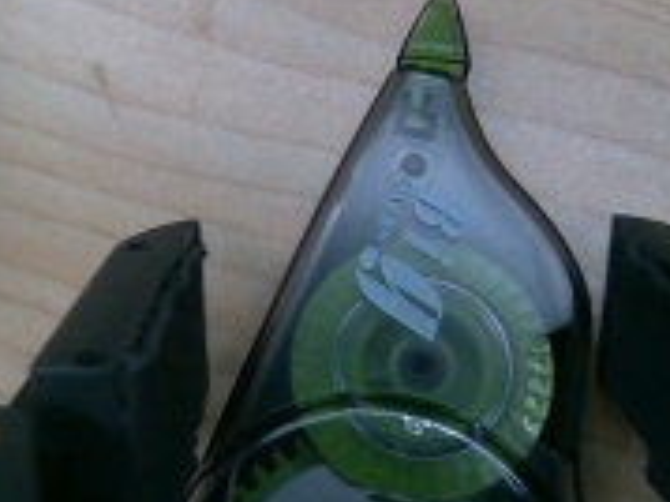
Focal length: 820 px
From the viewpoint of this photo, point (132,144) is 11.8 centimetres away.
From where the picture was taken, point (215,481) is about 8.1 centimetres away.
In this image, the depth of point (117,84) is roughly 12.1 centimetres.
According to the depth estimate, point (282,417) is 8.1 centimetres from the camera.
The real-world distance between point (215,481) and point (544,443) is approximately 3.3 centimetres.
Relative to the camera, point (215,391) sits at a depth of 9.7 centimetres.
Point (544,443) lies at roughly 8.1 centimetres from the camera.
